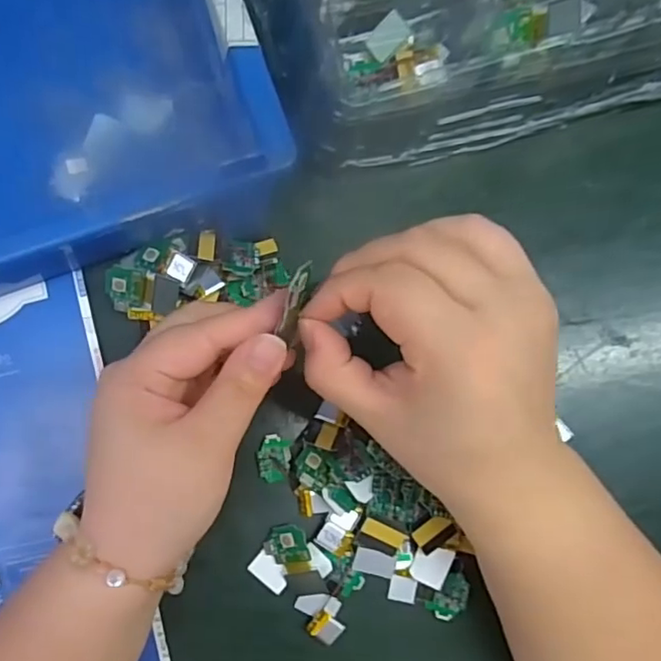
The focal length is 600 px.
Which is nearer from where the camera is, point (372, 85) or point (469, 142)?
point (372, 85)

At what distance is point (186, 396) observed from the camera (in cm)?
24.7

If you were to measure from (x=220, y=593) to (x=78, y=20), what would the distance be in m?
0.33

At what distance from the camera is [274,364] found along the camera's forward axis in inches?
9.35

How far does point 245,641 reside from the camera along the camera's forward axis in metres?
0.30

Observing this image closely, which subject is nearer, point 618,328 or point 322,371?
point 322,371

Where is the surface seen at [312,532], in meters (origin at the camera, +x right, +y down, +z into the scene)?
(-0.012, 0.109, 0.313)

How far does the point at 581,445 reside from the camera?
0.35 m

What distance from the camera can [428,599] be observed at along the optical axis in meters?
0.32

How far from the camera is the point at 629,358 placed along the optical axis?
362 mm

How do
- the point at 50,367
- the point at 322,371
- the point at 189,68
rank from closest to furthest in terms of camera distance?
1. the point at 322,371
2. the point at 50,367
3. the point at 189,68

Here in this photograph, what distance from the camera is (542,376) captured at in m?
0.25

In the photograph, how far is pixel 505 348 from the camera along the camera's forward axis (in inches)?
9.07

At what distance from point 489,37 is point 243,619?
31.3cm

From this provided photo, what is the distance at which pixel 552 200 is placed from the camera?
0.38 meters

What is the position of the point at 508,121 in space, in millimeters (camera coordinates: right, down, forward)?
(82, -101, 348)

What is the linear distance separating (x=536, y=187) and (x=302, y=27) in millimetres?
156

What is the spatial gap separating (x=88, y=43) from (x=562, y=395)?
320 millimetres

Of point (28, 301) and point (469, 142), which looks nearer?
point (28, 301)

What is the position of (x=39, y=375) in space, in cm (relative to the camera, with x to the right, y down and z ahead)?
(-16.1, 2.4, 30.2)

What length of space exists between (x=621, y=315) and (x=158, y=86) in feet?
0.91

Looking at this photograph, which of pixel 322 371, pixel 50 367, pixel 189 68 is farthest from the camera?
pixel 189 68

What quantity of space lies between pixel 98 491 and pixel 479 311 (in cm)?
16.2
